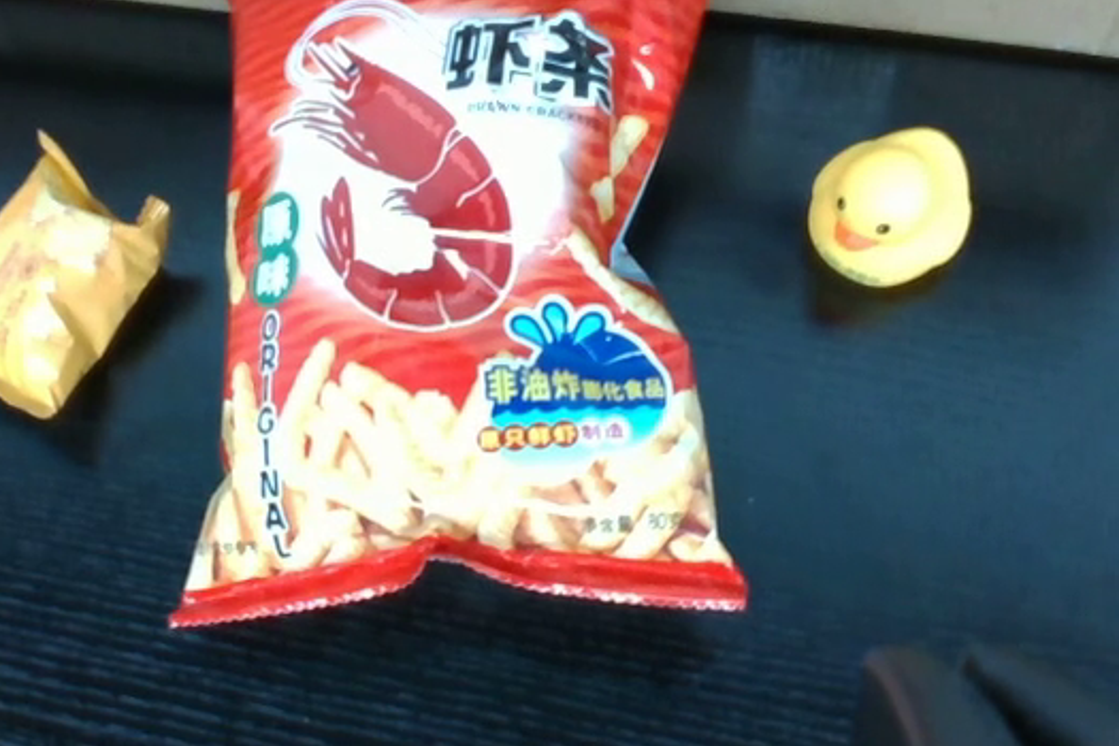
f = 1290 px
estimated width of the yellow rubber duck: 4.9 cm.
